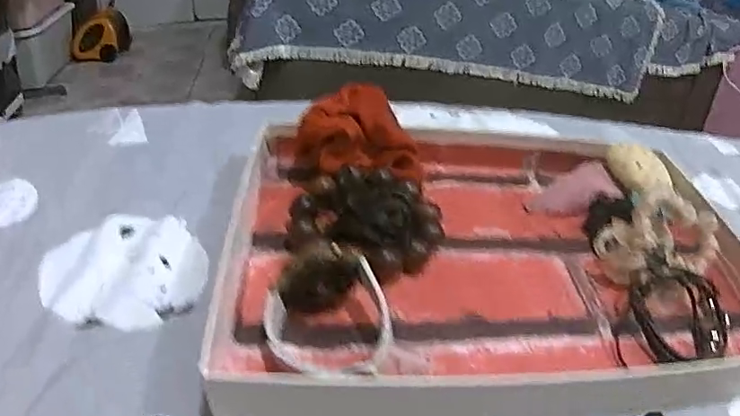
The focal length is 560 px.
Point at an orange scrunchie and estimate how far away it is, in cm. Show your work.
Location: (349, 128)
Endpoints: (299, 124), (407, 134)
Apparent size = √((407 - 299)² + (134 - 124)²) = 108 px
Actual size ≈ 7.5 cm
Distance = focal length · actual size / apparent size = 560 · 7.5 / 108 = 38.9 cm
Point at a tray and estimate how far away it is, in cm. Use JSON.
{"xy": [504, 322], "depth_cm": 30.5}
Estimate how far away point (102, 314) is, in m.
0.273
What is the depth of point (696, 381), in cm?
24.9
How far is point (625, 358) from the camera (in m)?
0.289
